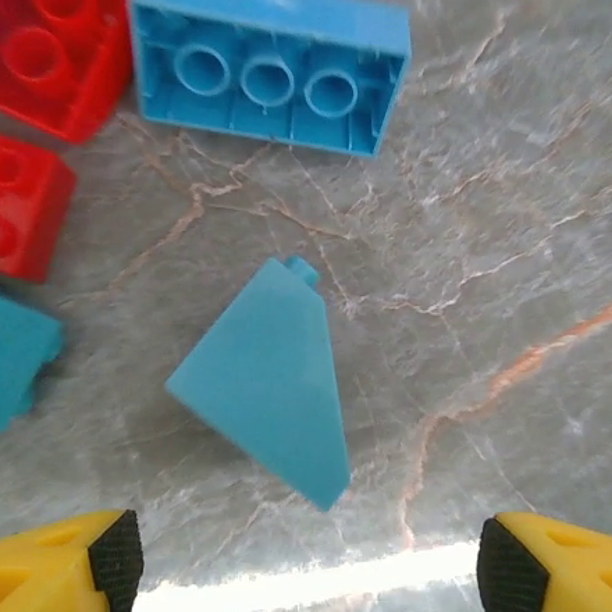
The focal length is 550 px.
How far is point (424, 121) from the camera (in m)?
0.162
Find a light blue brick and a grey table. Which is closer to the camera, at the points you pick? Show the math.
Light blue brick: pixel (270, 71), depth: about 13.8 cm
Grey table: pixel (589, 251), depth: about 16.7 cm
Depths: 13.8 < 16.7
Closer: light blue brick
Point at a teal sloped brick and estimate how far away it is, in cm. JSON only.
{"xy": [262, 383], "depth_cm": 12.4}
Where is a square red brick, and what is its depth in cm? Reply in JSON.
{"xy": [39, 57], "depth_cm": 12.9}
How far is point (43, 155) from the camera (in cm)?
13.1
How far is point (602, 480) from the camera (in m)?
0.168
